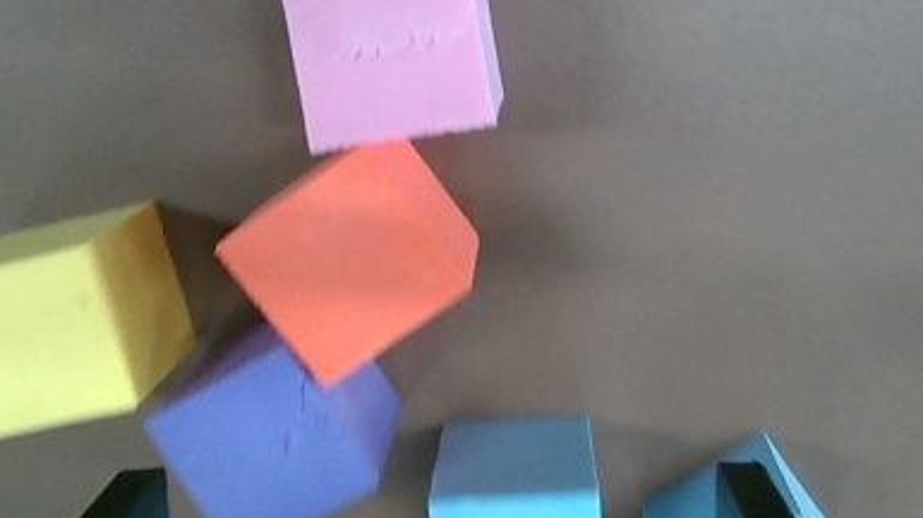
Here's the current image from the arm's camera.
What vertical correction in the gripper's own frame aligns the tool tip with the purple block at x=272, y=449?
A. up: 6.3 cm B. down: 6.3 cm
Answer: B
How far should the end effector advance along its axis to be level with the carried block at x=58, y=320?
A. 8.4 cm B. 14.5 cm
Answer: B
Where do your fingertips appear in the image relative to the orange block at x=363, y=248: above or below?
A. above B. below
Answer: B
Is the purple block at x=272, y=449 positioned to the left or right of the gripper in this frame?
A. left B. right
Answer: A
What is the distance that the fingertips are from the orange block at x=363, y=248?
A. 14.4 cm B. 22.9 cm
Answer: A
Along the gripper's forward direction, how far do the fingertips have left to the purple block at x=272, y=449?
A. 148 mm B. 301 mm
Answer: A
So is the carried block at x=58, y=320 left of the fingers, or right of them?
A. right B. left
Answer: B
